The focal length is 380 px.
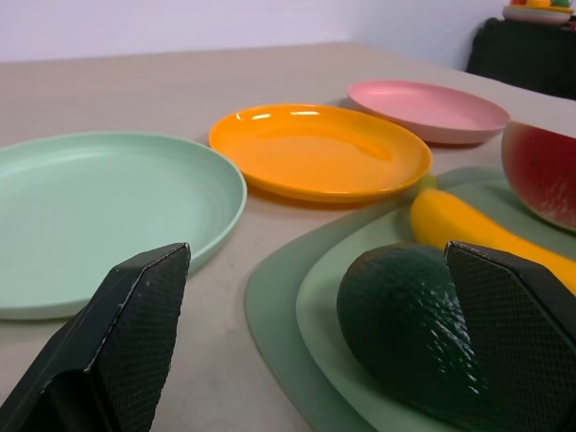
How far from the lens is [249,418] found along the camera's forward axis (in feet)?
0.431

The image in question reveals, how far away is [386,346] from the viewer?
0.117m

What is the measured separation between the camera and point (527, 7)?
3.234ft

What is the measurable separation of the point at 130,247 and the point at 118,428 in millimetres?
161

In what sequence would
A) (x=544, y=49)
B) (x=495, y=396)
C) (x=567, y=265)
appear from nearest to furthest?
(x=495, y=396)
(x=567, y=265)
(x=544, y=49)

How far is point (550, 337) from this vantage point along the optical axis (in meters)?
0.063

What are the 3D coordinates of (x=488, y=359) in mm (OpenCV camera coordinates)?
(44, 32, 82)

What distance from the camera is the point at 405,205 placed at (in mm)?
259

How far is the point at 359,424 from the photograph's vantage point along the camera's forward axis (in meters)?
0.124

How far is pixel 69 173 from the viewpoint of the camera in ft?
0.895

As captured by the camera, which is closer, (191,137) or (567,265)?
(567,265)

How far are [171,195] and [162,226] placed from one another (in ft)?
0.121

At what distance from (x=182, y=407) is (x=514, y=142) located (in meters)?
0.261

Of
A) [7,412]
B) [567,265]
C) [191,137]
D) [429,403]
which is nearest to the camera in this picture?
[7,412]

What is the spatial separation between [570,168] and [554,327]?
0.708 ft

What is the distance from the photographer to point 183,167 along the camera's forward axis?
0.278 m

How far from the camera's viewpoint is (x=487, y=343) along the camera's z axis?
0.082m

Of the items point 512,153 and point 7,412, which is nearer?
point 7,412

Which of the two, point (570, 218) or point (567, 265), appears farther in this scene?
point (570, 218)

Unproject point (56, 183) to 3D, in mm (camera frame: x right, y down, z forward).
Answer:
(-163, -23, 261)

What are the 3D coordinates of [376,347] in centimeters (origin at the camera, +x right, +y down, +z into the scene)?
(2.8, 4.2, 11.9)

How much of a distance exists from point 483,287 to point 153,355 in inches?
2.87

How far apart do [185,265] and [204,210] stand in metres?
0.139
